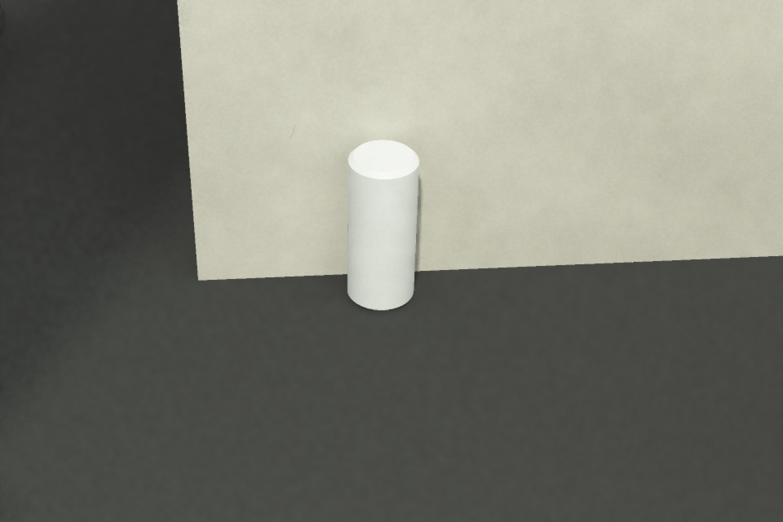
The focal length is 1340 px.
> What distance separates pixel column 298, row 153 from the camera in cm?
34.9 cm.
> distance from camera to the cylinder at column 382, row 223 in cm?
34.2 cm.
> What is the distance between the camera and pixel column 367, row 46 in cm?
33.3 cm.
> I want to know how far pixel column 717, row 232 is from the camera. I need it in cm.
37.8 cm.
